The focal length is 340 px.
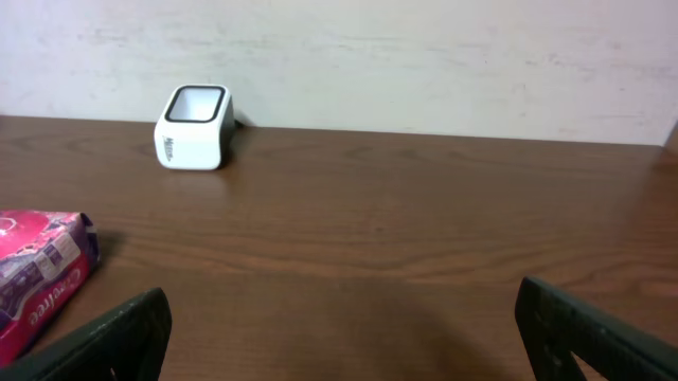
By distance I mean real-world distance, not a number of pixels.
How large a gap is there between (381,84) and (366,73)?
0.102 feet

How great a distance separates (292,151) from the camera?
0.531 metres

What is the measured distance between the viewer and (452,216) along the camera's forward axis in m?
0.401

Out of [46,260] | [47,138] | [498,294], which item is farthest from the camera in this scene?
[47,138]

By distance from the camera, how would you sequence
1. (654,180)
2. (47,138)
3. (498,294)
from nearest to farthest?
1. (498,294)
2. (654,180)
3. (47,138)

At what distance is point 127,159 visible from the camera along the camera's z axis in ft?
1.631

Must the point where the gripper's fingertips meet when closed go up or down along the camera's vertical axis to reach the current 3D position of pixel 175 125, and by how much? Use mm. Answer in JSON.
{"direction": "up", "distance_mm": 118}

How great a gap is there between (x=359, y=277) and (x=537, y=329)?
238 millimetres

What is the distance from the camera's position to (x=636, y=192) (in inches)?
18.07

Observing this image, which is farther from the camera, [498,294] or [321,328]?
[498,294]

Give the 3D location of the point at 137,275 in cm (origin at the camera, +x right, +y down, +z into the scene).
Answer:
(-18.2, 7.9, 31.2)

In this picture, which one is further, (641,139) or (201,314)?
(641,139)

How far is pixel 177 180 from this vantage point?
0.453m

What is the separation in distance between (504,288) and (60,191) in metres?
0.517

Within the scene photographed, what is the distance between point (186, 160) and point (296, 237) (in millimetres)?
208

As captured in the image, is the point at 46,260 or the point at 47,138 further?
the point at 47,138

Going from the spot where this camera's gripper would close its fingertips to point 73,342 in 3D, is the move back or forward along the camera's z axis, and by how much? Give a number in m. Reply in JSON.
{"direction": "back", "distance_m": 0.030}

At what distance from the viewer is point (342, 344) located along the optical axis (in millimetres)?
261

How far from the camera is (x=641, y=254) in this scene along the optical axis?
35.5 cm

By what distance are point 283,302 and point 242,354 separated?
0.053 meters

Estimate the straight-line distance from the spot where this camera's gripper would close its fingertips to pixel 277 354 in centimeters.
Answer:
18.5

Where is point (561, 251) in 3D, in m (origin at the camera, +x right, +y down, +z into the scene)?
(0.235, 0.065, 0.354)

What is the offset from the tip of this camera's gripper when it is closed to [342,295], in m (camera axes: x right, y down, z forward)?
(0.006, 0.058, 0.205)

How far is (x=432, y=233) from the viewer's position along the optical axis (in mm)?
373

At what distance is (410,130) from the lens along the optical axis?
0.597m

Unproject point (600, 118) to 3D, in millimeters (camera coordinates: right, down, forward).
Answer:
(440, -119, 567)

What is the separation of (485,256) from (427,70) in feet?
1.058
